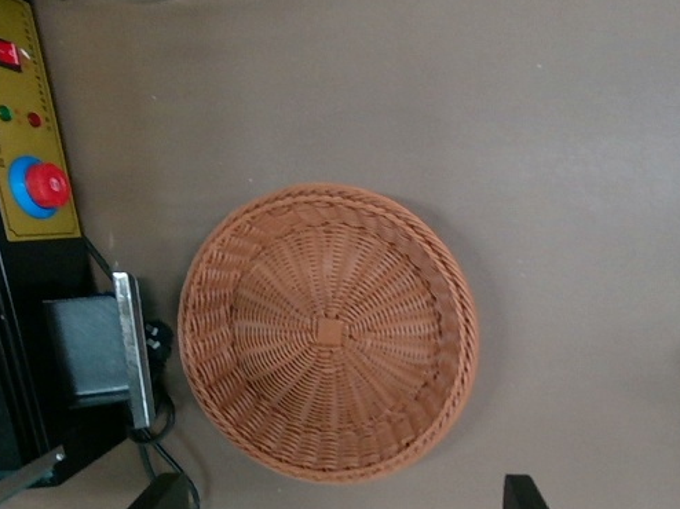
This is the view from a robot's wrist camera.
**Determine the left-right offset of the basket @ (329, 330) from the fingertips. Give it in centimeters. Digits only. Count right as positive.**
-4.8

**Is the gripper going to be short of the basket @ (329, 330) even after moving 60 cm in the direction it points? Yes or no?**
No

